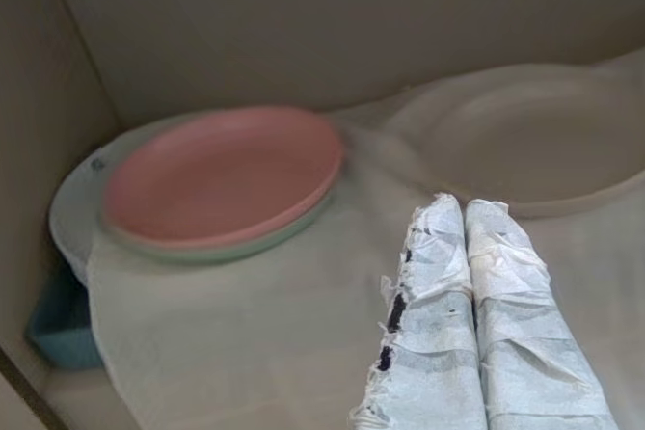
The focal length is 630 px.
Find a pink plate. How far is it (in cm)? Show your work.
Position in the image: (223, 180)
Opposite edges: (104, 200), (342, 157)
Size in pixels = sqrt((342 - 104)^2 + (200 - 157)^2) = 242 px
Real size: about 19.3 cm
Distance from the camera = focal length * real size / size in pixels = 630 * 19.3 / 242 = 50.2 cm
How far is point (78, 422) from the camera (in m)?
0.497
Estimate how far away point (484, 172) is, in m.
0.521
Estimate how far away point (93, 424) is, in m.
0.501
